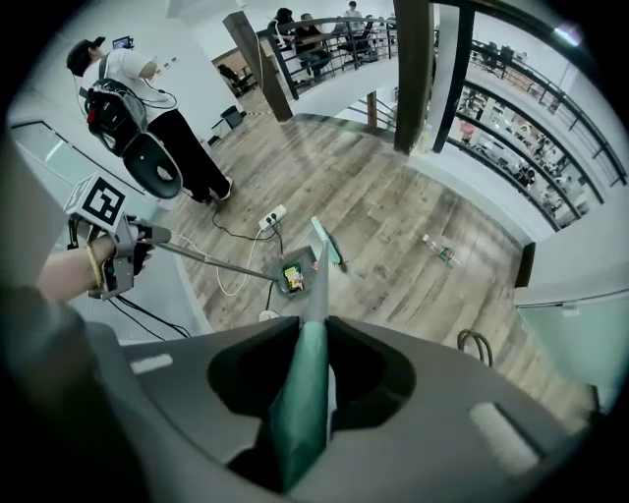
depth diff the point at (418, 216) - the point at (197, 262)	-371 mm
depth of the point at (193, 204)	1429 mm
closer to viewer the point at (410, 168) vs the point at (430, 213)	The point at (430, 213)
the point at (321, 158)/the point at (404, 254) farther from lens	The point at (321, 158)
